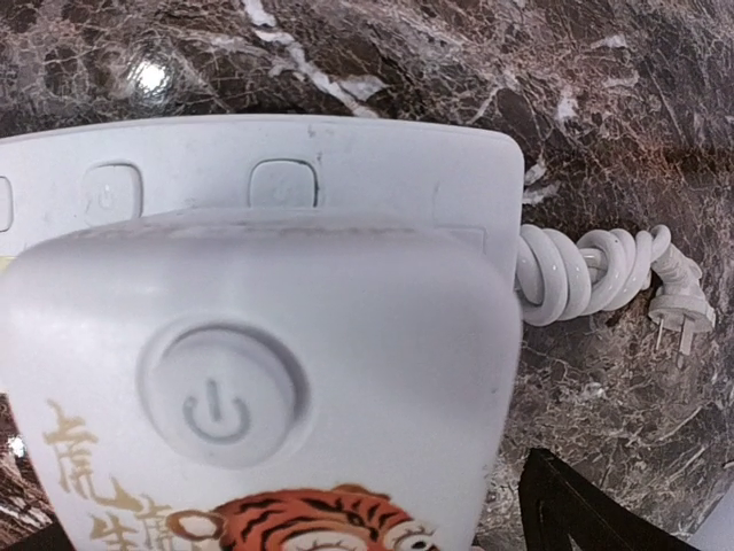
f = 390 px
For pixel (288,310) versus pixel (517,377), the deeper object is pixel (517,377).
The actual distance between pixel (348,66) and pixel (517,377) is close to 126 mm.
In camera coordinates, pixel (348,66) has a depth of 109 mm.
